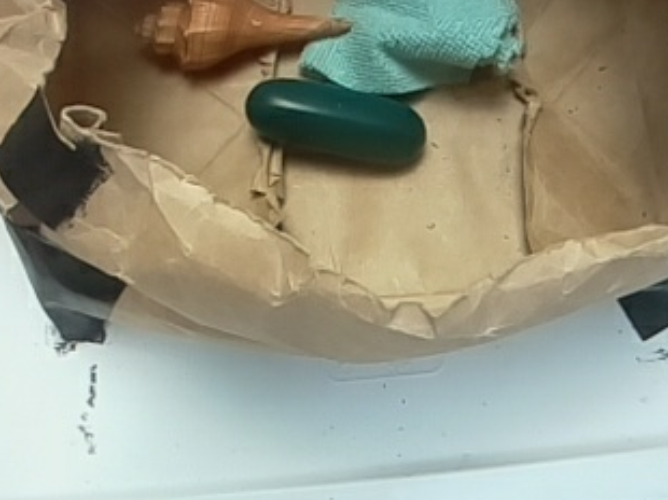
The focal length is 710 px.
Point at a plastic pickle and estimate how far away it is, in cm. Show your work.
Location: (337, 123)
Edges: (247, 106), (425, 141)
Apparent size = √((425 − 247)² + (141 − 106)²) = 181 px
True size ≈ 7.2 cm
Depth = focal length × true size / apparent size = 710 × 7.2 / 181 = 28.2 cm
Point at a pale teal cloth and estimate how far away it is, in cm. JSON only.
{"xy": [419, 16], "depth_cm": 27.3}
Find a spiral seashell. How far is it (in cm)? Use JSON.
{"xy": [231, 31], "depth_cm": 28.0}
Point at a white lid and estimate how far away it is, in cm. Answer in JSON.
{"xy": [419, 427], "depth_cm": 28.6}
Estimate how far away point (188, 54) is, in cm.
28.2
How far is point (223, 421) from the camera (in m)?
0.289
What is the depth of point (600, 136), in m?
0.294
